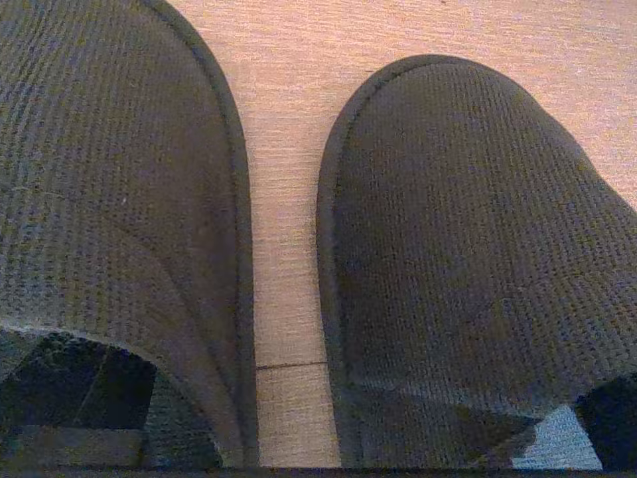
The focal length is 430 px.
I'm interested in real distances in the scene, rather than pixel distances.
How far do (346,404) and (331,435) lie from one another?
0.056 ft

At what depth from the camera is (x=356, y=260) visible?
126mm

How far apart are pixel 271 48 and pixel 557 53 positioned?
150 millimetres

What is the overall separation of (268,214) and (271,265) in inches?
0.74

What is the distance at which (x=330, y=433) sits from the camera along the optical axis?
0.136 m

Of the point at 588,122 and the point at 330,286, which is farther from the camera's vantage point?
the point at 588,122

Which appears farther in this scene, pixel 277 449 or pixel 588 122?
pixel 588 122

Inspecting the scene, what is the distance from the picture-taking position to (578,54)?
0.729 ft

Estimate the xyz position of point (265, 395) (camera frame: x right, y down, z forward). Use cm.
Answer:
(-1.7, 4.9, 13.5)

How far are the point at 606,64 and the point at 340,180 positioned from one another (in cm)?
18.5

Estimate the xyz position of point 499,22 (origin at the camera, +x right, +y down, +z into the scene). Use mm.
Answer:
(92, -110, 215)

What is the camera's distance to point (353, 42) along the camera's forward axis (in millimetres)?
188

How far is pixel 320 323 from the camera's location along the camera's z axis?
0.147 m

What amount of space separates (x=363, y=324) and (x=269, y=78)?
10.7 centimetres

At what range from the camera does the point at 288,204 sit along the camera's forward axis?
0.516 feet

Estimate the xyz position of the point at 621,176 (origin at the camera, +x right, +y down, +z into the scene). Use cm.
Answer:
(14.5, -3.0, 20.2)

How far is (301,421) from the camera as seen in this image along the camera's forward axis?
5.32 inches

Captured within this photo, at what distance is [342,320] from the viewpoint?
0.433 ft

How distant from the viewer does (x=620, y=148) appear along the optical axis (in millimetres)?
209

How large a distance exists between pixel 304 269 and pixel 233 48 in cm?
9.4
